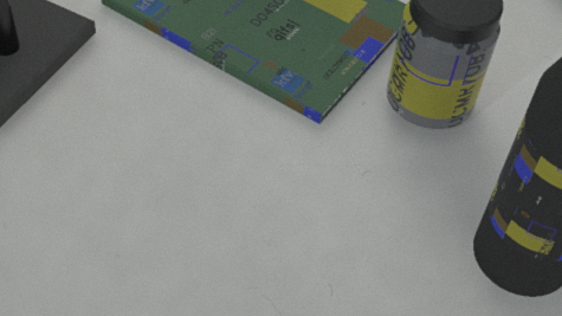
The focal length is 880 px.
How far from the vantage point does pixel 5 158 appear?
21.93 inches

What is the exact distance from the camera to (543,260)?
1.598 feet

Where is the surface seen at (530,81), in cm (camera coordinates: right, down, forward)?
(17.8, -5.5, 62.7)

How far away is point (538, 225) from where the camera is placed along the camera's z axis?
1.528 ft

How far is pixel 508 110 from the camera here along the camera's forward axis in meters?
0.608

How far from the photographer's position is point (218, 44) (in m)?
0.617

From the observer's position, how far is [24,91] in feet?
1.891

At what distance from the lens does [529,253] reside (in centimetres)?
48.6

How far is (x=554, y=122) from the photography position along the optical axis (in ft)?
1.367

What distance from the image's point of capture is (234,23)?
0.631 metres
